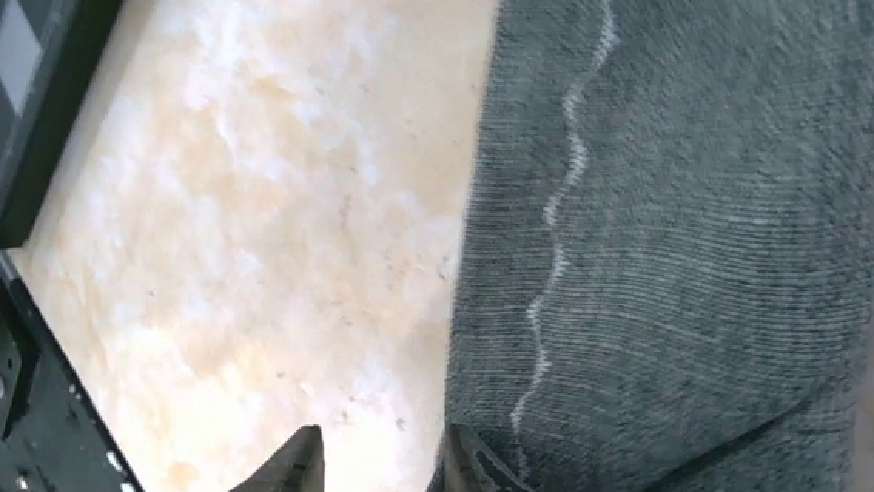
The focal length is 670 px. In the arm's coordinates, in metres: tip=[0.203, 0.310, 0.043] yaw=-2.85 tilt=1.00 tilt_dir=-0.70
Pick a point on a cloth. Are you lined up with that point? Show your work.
Cloth: pixel (694, 187)
Where the gripper would land, going straight down: (468, 417)
Error right in the picture ~ 0.059 m
Error up in the picture ~ 0.052 m
Picture right, in the arm's axes = (cos(yaw), sin(yaw)) = (cos(-2.85), sin(-2.85)) = (-0.958, -0.287)
Picture up, in the arm's axes = (-sin(yaw), cos(yaw)) = (0.287, -0.958)
Move = error right * picture right + error up * picture up = 0.059 * (-0.958, -0.287) + 0.052 * (0.287, -0.958) = (-0.042, -0.067) m
Target = tip + move = (0.203, 0.310) + (-0.042, -0.067) = (0.161, 0.243) m
Length of the move = sqrt((-0.042)**2 + (-0.067)**2) = 0.079 m
Lined up (within 0.02 m)? 0.079 >= 0.02, so no
